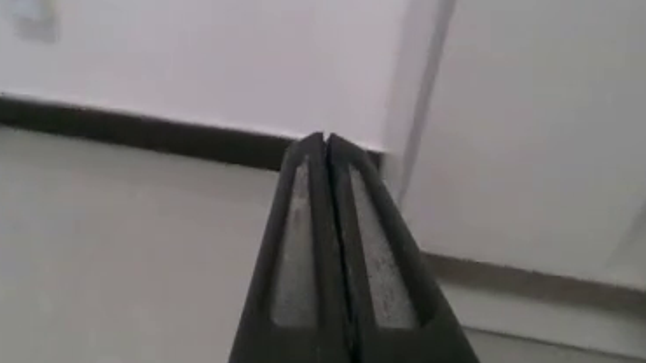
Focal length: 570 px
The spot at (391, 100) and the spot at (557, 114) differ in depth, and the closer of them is the spot at (557, 114).
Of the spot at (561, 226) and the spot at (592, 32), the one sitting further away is the spot at (561, 226).
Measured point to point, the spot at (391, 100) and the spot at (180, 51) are 29.5 cm apart.
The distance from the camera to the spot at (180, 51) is 76.8 cm.
